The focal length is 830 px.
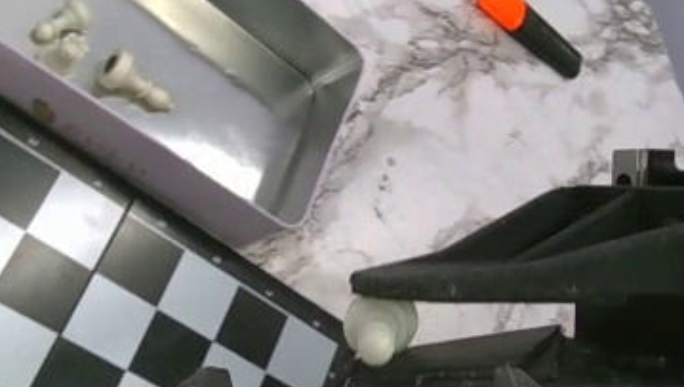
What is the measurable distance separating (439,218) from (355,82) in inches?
4.80

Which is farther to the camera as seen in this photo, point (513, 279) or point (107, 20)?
point (107, 20)

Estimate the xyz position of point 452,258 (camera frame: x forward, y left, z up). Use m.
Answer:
(0.208, -0.028, -0.017)

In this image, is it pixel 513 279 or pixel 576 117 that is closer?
pixel 513 279

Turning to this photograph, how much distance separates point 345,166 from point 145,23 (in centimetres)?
13.4

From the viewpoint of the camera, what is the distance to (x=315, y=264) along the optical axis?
1.498 ft

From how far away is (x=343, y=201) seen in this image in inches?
18.89

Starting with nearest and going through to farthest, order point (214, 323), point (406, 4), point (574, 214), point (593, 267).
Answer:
point (593, 267)
point (574, 214)
point (214, 323)
point (406, 4)

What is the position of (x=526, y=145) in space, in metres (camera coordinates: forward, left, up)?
(0.591, -0.133, 0.033)

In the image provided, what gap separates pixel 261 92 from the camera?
1.510 feet

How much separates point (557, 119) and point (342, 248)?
0.239m

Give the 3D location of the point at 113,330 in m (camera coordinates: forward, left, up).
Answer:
(0.363, 0.099, -0.060)

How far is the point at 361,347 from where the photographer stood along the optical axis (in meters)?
0.189

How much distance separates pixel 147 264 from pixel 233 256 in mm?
45

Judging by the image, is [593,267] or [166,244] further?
[166,244]

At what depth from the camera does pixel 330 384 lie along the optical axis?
42.3cm

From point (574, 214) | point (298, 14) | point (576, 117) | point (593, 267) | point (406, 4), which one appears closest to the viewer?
point (593, 267)

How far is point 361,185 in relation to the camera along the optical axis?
0.489 meters

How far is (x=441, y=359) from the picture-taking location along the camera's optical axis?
0.191 meters

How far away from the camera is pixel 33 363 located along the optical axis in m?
0.340

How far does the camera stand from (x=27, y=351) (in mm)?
340

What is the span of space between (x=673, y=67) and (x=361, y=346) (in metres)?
0.680

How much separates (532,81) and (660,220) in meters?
0.420
